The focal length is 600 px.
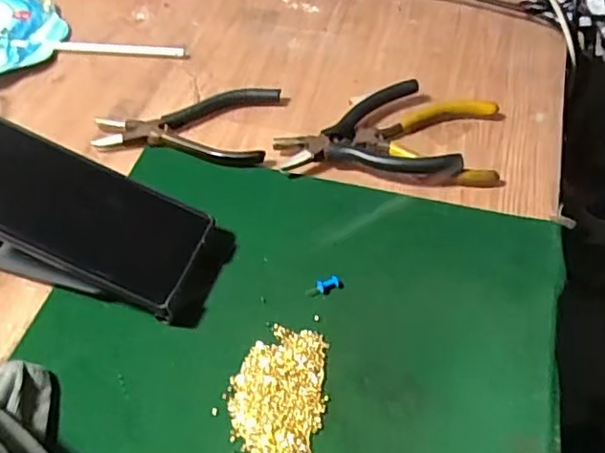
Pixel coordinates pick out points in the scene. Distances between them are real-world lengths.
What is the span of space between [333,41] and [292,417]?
1.133 ft

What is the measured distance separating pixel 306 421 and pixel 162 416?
0.267 ft

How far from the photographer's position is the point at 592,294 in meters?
1.262

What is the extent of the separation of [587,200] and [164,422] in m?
1.135

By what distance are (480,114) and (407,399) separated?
24.2 centimetres

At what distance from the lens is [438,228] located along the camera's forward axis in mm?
406

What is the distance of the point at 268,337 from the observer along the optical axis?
35.5 cm

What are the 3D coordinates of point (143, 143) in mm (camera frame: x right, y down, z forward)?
(-124, -64, 461)

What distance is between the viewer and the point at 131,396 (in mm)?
338

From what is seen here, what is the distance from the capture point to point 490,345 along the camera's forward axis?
34.7 cm

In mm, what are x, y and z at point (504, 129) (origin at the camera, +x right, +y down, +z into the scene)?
(156, -75, 467)

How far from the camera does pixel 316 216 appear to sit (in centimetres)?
41.4

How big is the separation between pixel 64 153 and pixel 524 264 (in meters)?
0.304

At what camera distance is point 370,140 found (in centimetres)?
44.7

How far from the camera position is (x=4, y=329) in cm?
36.8

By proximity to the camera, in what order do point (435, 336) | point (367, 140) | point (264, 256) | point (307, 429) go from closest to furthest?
1. point (307, 429)
2. point (435, 336)
3. point (264, 256)
4. point (367, 140)

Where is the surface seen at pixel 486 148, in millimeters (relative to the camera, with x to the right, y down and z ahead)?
(139, -58, 455)

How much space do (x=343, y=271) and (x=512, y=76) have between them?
0.243m

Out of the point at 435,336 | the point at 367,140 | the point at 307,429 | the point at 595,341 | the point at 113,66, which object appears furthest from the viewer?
the point at 595,341

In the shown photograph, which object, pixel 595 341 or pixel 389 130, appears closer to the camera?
pixel 389 130

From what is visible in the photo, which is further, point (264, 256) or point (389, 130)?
point (389, 130)

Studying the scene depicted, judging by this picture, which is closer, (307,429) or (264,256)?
(307,429)

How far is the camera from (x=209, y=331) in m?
0.360
